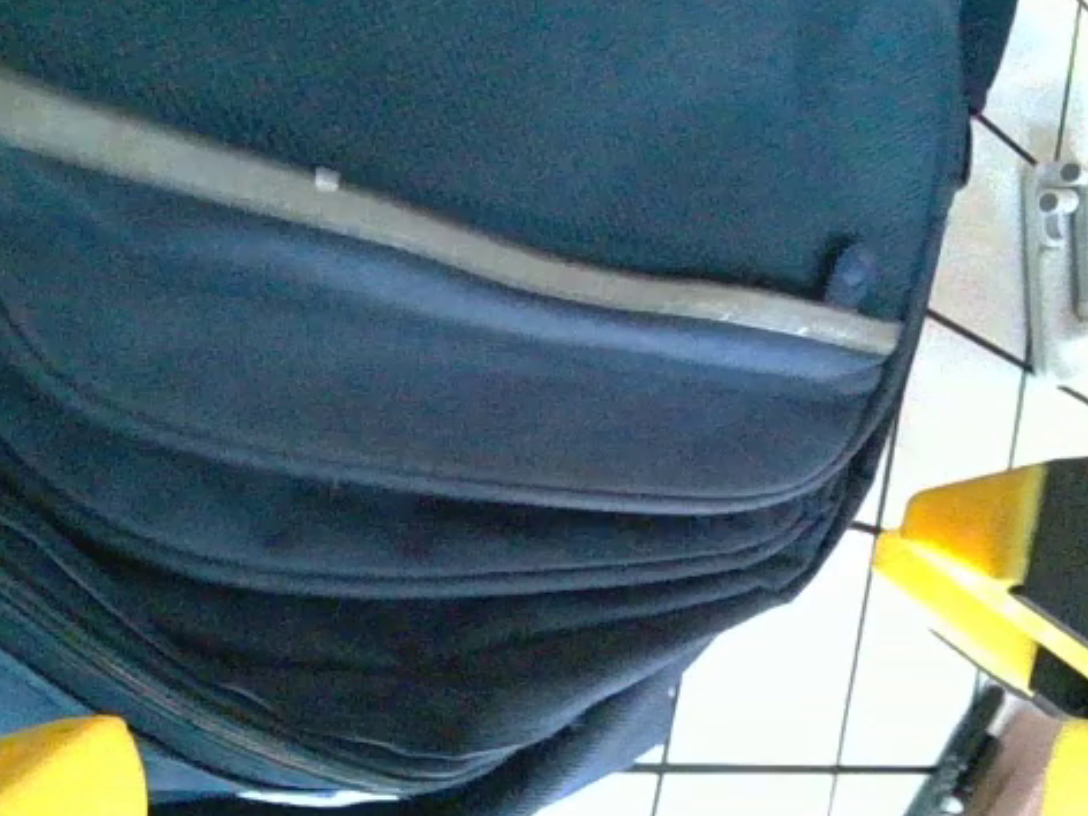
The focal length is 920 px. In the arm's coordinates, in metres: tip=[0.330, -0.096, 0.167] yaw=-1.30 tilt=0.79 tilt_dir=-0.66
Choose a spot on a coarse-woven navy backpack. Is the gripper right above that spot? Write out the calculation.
Coarse-woven navy backpack: at (388, 284)
Spot straight below the gripper: (229, 593)
Error right in the image ≈ 0.029 m
Error up in the image ≈ 0.063 m
Image right, in the arm's axes = (cos(yaw), sin(yaw)) = (cos(-1.30), sin(-1.30)) = (0.267, -0.964)
Image up, in the arm's axes = (-sin(yaw), cos(yaw)) = (0.964, 0.267)
Move = error right * image right + error up * image up = 0.029 * (0.267, -0.964) + 0.063 * (0.964, 0.267) = (0.068, -0.011) m
Target = tip + move = (0.330, -0.096) + (0.068, -0.011) = (0.398, -0.107) m
Length of the move = sqrt(0.068^2 + (-0.011)^2) = 0.069 m
Lined up (within 0.02 m)? 0.069 >= 0.02, so no
